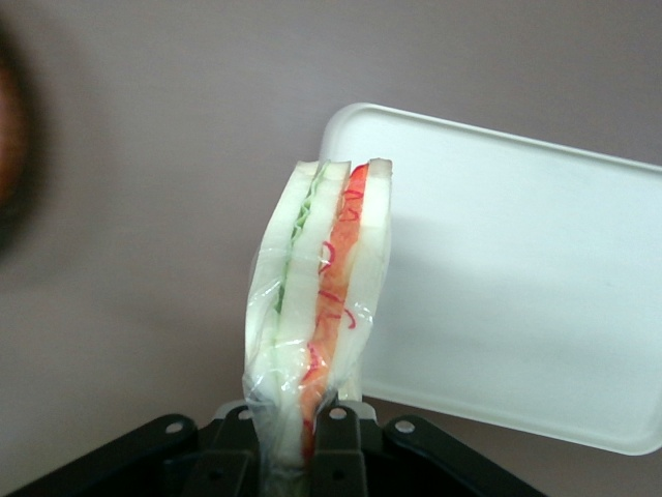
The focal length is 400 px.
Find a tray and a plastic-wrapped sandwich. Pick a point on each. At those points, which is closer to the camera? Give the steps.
Tray: pixel (518, 321), depth ≈ 37.6 cm
Plastic-wrapped sandwich: pixel (323, 258), depth ≈ 15.0 cm
Comparison: 15.0 < 37.6
Closer to the camera: plastic-wrapped sandwich
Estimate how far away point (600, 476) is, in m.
0.403
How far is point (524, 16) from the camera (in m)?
0.328
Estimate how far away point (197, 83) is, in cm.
35.7
